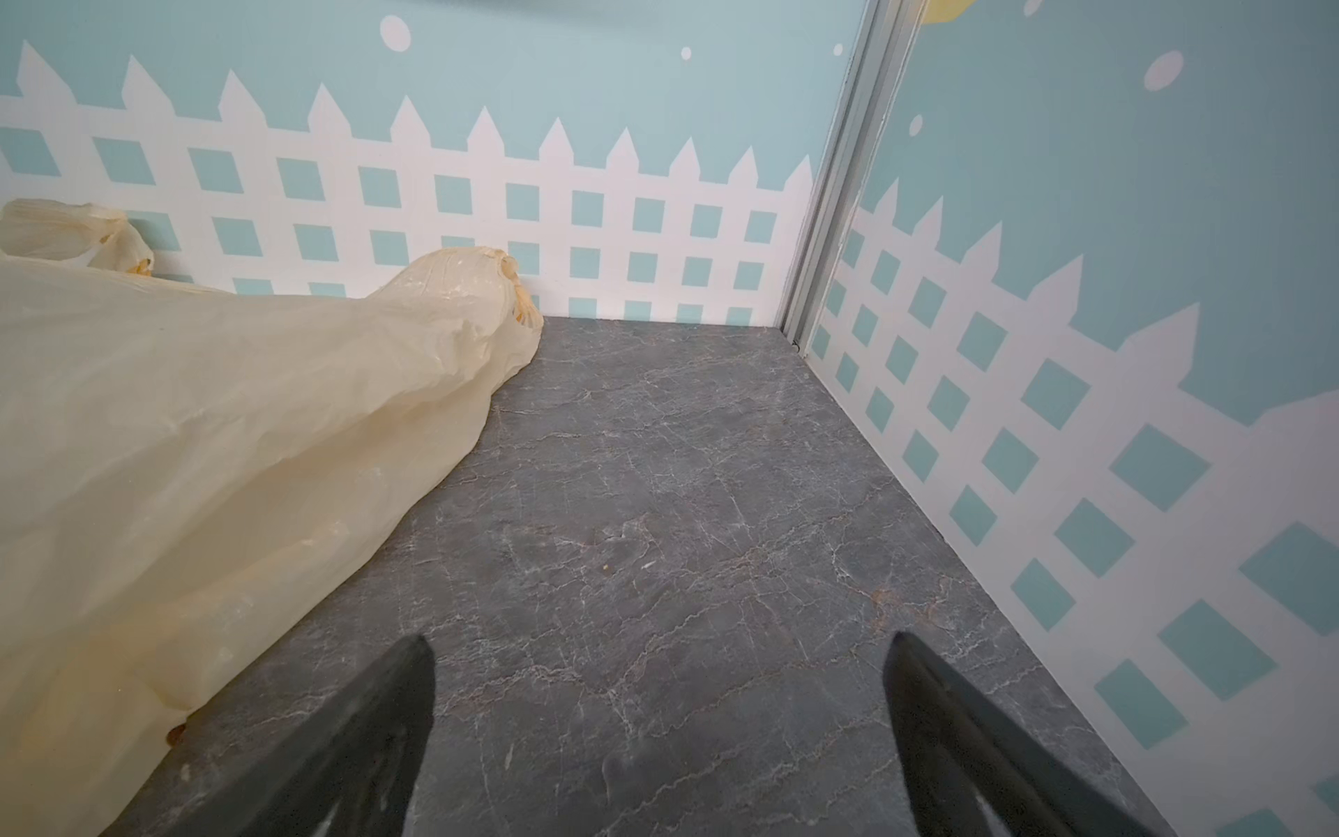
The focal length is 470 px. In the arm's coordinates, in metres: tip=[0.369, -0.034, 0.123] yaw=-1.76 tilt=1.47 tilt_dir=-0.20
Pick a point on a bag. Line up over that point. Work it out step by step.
Bag: pixel (225, 434)
Where the gripper would land: below the image
Gap right in the image ~ -0.129 m
Gap up in the image ~ 0.062 m
Image right, in the arm's axes = (cos(yaw), sin(yaw)) = (cos(-1.76), sin(-1.76)) = (-0.188, -0.982)
Image up, in the arm's axes = (-sin(yaw), cos(yaw)) = (0.982, -0.188)
Move = gap right * image right + gap up * image up = -0.129 * (-0.188, -0.982) + 0.062 * (0.982, -0.188) = (0.085, 0.115) m
Goal = tip + move = (0.369, -0.034) + (0.085, 0.115) = (0.454, 0.081) m
Length of the move = sqrt(0.085**2 + 0.115**2) = 0.143 m
Lined up before moving (within 0.02 m)? 0.143 >= 0.02, so no
